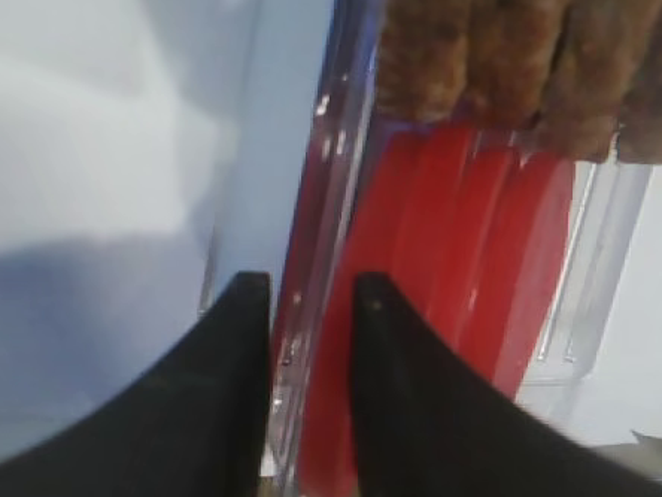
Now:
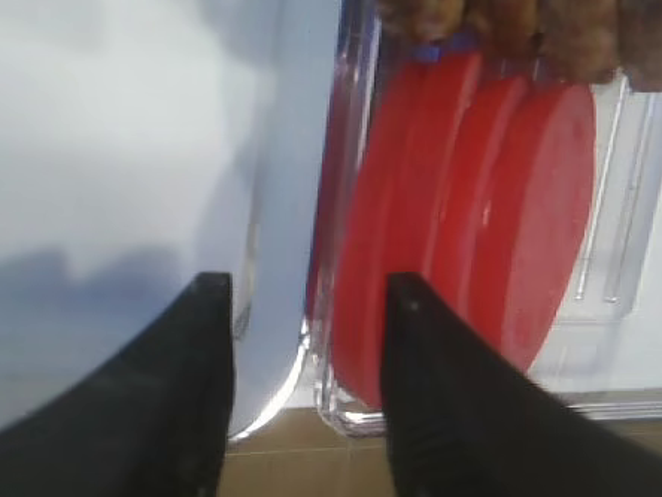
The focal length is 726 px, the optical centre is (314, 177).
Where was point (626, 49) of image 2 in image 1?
[624, 131]
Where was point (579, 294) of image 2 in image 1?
[541, 354]
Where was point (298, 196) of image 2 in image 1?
[258, 258]
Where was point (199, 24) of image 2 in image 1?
[156, 70]
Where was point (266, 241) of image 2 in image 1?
hidden
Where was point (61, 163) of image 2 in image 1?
out of view
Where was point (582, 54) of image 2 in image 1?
[583, 138]
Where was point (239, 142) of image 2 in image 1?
[195, 200]
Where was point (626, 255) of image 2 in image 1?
[589, 315]
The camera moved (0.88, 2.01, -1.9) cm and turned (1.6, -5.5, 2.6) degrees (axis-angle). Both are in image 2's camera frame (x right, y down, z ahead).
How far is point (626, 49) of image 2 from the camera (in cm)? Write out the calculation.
Same point in image 1: (624, 131)
Lens distortion: small
Corrected for the turn = (624, 131) rotated by (-1.6, 5.5, -2.6) degrees = (707, 133)
Parallax in y = 133 - 49 = 84 px
Pixels from centre = 133 - 177 = -44 px
Depth = (focal length * move down - pixels from centre * move ahead) / parallax = (726 * 2.01 - (-44) * (-1.9)) / 84 = (1459.26 - 83.6) / 84 = 1375.66 / 84 = 16.4 cm
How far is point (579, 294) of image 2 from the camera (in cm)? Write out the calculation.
Same point in image 1: (541, 354)
Lens distortion: small
Corrected for the turn = (541, 354) rotated by (-1.6, 5.5, -2.6) degrees = (631, 370)
Parallax in y = 370 - 294 = 76 px
Pixels from centre = 370 - 177 = 193 px
Depth = (focal length * move down - pixels from centre * move ahead) / parallax = (726 * 2.01 - 193 * (-1.9)) / 76 = (1459.26 - (-366.7)) / 76 = 1825.96 / 76 = 24.0 cm
